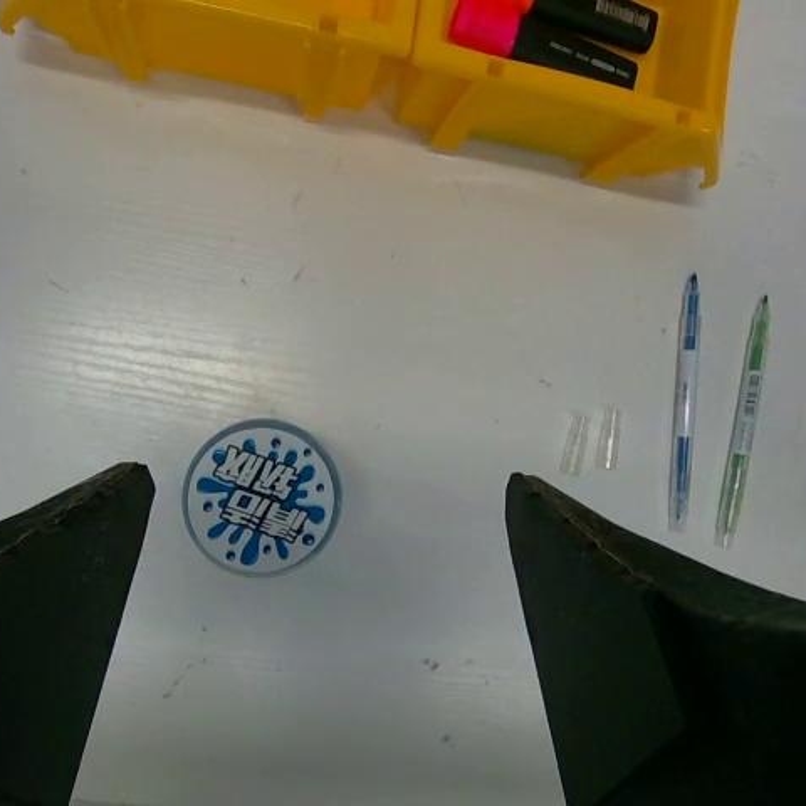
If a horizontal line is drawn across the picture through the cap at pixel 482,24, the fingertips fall below it.
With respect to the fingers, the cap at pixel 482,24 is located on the right.
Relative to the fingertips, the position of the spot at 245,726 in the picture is lower.
